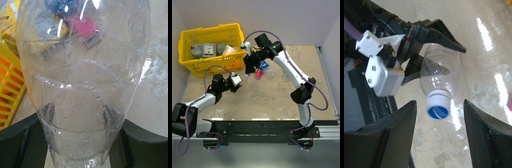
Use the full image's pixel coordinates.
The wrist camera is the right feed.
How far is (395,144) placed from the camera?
0.271 feet

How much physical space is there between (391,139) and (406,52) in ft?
0.46

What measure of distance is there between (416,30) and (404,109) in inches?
4.35

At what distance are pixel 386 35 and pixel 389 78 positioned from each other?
0.277 feet

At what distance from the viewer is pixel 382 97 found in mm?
483

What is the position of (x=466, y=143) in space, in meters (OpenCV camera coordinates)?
(0.108, 0.168, 0.378)

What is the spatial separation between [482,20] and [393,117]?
0.35 metres

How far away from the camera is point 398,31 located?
0.19 metres

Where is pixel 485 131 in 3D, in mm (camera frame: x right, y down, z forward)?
(32, 26, 72)

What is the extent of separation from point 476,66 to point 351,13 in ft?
0.94

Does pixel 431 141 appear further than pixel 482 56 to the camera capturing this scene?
Yes

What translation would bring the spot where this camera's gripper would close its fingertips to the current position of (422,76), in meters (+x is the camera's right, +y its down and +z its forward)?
(-0.021, -0.031, 0.059)

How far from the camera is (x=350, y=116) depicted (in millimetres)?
546

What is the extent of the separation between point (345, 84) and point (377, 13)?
43.1 centimetres

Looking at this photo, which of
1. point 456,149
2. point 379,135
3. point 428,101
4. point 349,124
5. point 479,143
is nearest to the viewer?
point 379,135

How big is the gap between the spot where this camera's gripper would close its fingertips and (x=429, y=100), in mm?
26

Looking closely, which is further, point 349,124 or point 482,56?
point 349,124

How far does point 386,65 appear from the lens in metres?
0.15

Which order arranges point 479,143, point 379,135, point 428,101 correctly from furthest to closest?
1. point 428,101
2. point 479,143
3. point 379,135

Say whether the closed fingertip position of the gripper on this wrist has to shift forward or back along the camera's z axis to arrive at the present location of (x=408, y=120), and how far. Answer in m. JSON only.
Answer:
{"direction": "back", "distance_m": 0.036}

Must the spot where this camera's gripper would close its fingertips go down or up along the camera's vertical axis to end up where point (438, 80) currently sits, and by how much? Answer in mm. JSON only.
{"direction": "up", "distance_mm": 25}

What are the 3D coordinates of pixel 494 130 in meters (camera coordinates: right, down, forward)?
(0.033, 0.023, 0.065)

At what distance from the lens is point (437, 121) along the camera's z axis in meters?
0.41

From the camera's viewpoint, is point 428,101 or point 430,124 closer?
point 428,101

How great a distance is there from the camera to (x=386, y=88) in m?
0.17

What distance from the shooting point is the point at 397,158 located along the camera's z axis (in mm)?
87

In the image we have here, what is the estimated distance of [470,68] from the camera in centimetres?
36.6
